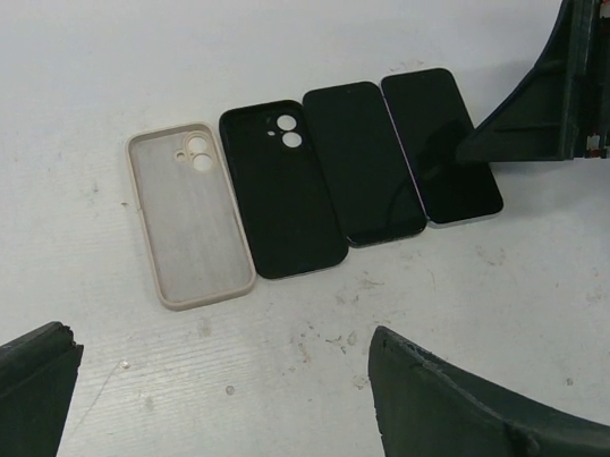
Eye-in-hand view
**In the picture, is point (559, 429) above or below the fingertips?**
below

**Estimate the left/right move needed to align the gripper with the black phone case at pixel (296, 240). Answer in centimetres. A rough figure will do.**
right: 5 centimetres

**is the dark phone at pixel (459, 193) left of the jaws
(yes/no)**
no

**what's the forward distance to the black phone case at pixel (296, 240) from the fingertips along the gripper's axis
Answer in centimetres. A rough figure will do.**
approximately 19 centimetres

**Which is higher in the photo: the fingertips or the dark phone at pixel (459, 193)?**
the dark phone at pixel (459, 193)

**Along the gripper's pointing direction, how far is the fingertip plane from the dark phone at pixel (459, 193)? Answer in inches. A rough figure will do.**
approximately 9 inches

